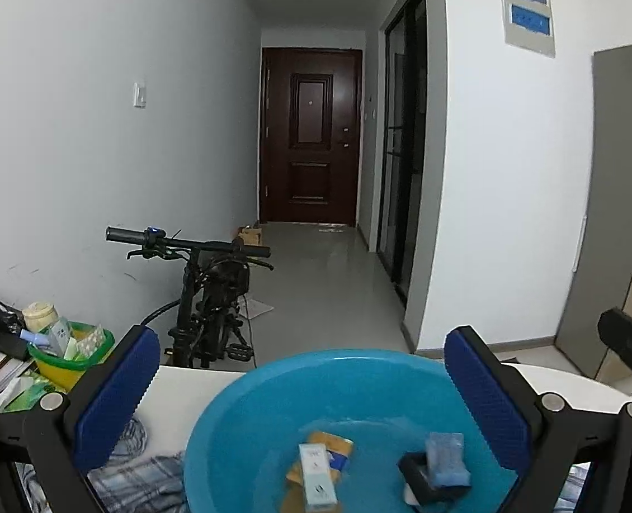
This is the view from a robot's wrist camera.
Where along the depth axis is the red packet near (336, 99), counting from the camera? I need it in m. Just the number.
Not in frame
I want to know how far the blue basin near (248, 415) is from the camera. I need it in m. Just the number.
0.35
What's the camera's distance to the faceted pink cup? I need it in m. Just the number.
Not visible
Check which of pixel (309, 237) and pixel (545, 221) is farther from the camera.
pixel (309, 237)
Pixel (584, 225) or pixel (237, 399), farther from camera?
pixel (584, 225)
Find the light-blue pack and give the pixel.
(446, 459)
